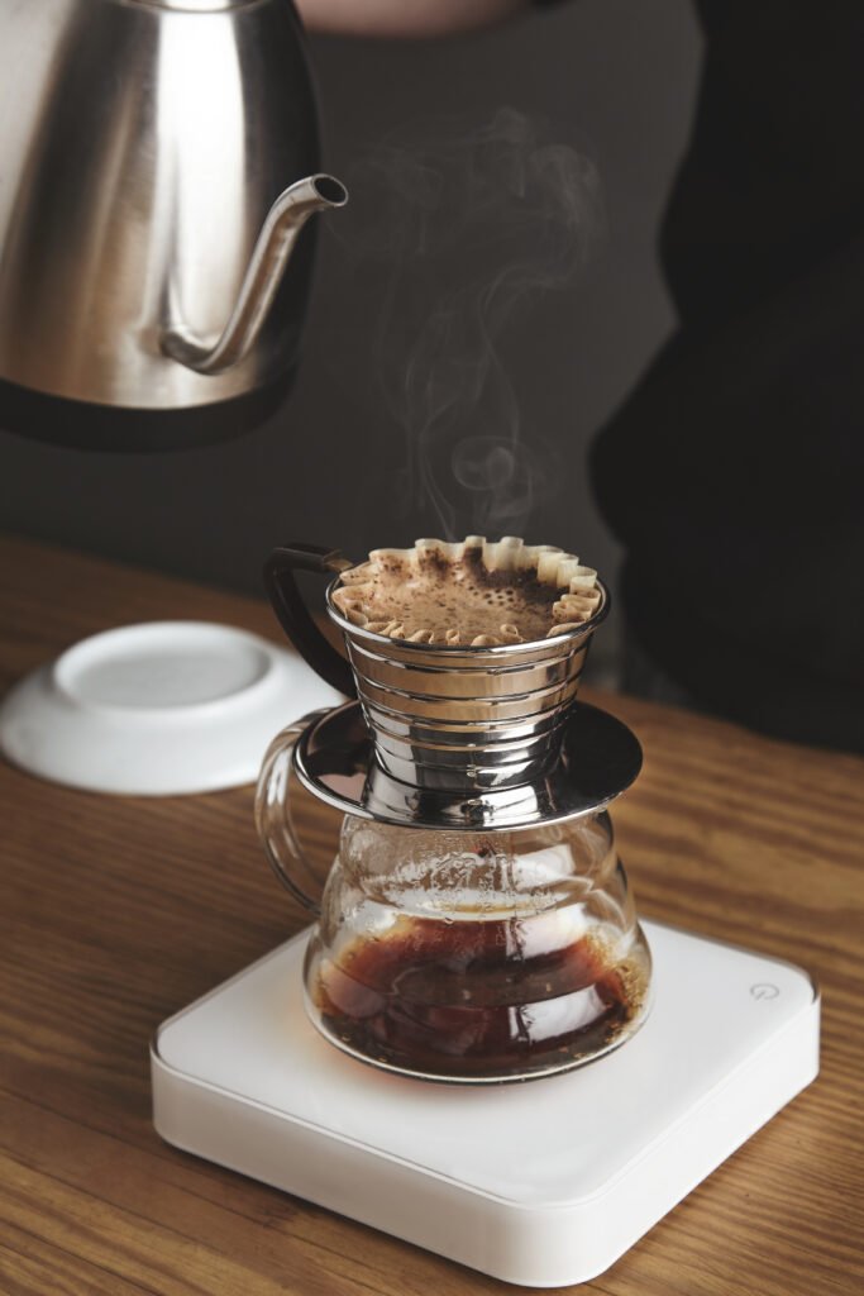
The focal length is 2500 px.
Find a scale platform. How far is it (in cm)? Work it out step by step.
Position in the image: (493, 1140)
Edge pixels: (157, 1130), (815, 1073)
Apparent size = sqrt((815 - 157)^2 + (1130 - 1073)^2) = 660 px
Real size: about 20.5 cm
Depth = focal length * real size / apparent size = 2500 * 20.5 / 660 = 77.7 cm
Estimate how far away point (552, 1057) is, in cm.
77.5
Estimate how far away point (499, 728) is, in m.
0.744
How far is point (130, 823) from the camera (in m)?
1.043
